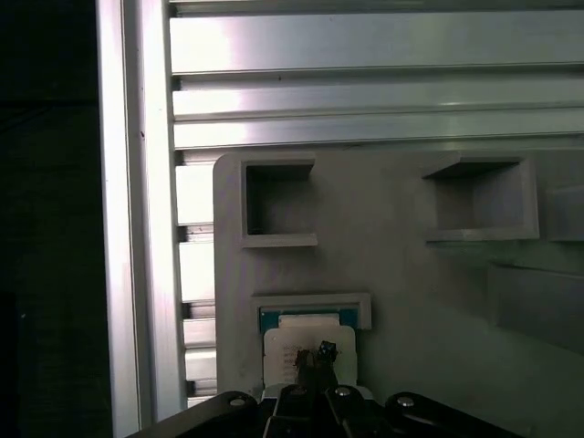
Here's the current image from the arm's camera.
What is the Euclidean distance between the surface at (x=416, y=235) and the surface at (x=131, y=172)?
15.2cm
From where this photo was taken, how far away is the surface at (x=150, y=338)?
18.7cm
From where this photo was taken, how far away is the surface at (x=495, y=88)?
20.0cm
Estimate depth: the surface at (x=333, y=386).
12.1cm
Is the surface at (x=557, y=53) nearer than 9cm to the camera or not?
no
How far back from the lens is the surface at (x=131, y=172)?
18.8cm
